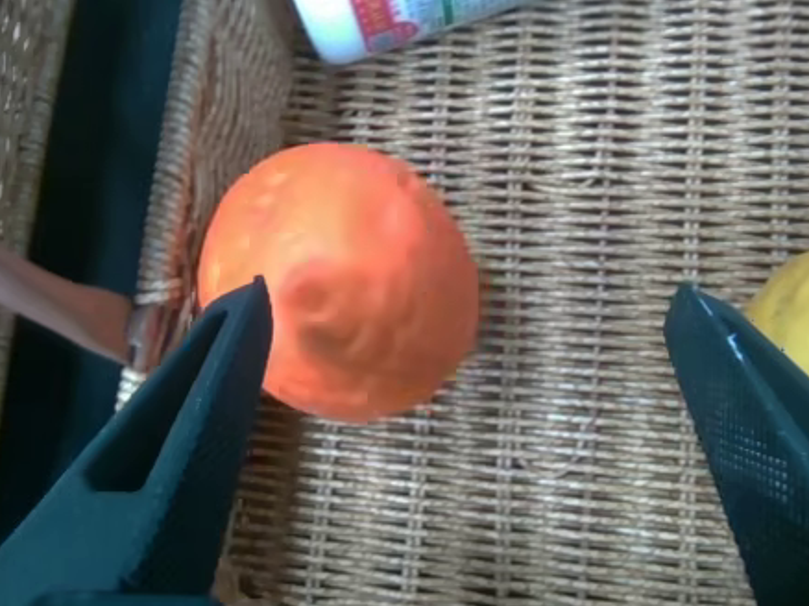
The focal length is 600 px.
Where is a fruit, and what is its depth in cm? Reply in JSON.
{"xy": [335, 224], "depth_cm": 14.0}
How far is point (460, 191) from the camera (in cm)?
21.1
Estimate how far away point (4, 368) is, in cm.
22.7
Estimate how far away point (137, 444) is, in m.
0.091
